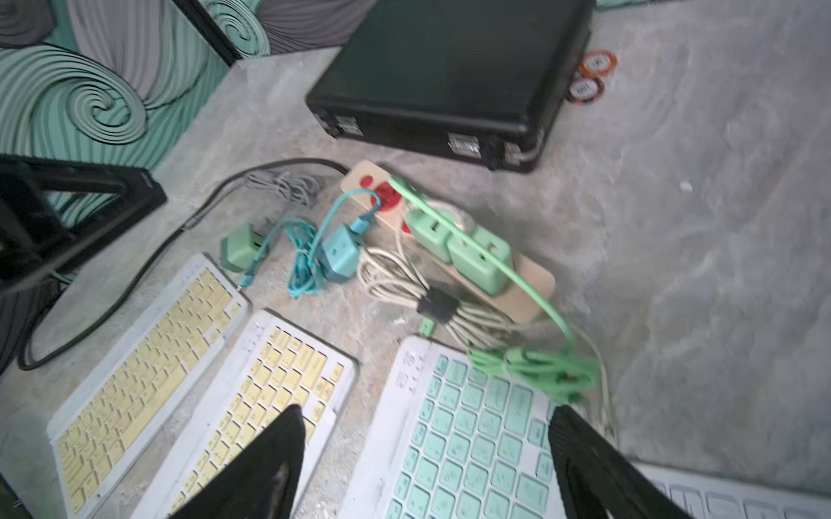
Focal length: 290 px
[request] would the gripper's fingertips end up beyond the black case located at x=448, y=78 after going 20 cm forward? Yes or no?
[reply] no
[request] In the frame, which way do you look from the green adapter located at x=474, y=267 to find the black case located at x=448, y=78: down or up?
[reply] up
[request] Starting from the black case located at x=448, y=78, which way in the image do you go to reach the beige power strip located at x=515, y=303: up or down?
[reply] down
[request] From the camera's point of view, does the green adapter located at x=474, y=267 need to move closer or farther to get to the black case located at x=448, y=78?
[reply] farther
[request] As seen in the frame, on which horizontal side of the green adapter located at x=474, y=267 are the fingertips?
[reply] left
